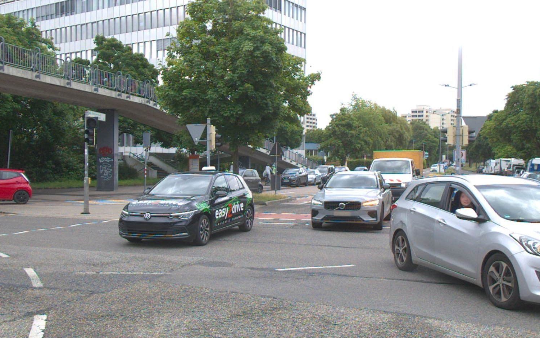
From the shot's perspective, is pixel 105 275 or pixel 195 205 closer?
pixel 105 275

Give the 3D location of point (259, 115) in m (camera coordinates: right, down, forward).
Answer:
(-0.45, -2.15, 24.52)

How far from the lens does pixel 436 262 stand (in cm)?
825

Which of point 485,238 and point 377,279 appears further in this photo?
point 377,279

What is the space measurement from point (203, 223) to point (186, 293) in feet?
14.2

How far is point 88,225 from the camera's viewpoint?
1595cm

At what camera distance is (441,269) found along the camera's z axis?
318 inches

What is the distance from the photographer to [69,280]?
782 centimetres

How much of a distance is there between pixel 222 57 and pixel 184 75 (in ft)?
7.44

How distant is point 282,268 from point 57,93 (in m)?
23.2

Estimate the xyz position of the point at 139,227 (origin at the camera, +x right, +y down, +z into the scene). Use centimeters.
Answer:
(-263, 113, 1171)

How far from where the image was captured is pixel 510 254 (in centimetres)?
651

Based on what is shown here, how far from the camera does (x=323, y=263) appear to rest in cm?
984

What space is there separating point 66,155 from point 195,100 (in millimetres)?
21940

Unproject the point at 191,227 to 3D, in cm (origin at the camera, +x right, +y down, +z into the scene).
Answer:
(-157, 112, 1163)

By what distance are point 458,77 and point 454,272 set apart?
661 inches

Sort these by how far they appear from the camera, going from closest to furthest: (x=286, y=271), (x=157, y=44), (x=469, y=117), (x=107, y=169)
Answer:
(x=286, y=271) → (x=469, y=117) → (x=107, y=169) → (x=157, y=44)

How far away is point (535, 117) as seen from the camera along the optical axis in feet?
130

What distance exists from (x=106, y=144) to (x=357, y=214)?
23336 millimetres

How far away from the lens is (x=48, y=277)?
8188mm

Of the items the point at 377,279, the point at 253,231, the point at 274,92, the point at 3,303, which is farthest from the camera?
the point at 274,92

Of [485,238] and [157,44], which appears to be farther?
[157,44]

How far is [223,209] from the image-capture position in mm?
12703
